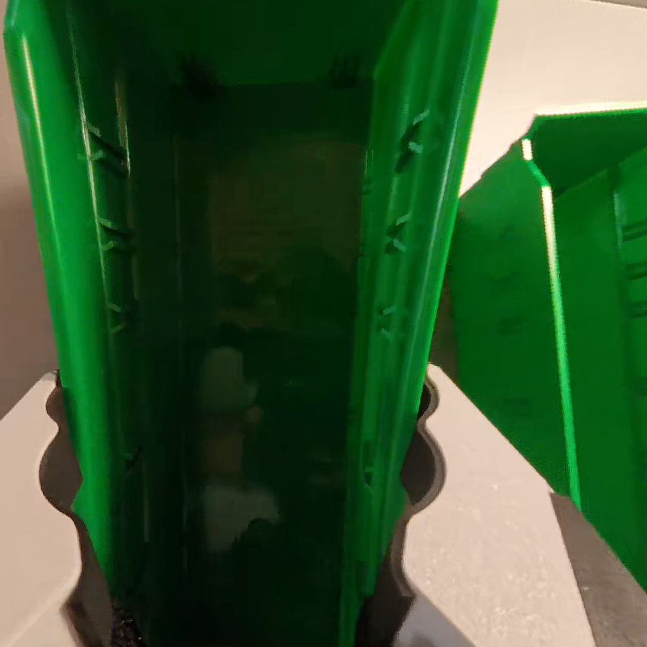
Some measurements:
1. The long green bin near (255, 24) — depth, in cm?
Approx. 17.0 centimetres
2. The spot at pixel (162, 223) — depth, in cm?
Approx. 18.4 centimetres
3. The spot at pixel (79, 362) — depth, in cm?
Approx. 11.8 centimetres
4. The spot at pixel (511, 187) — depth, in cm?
Approx. 28.5 centimetres
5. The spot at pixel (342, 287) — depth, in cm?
Approx. 20.2 centimetres
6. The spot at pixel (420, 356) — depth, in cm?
Approx. 11.9 centimetres
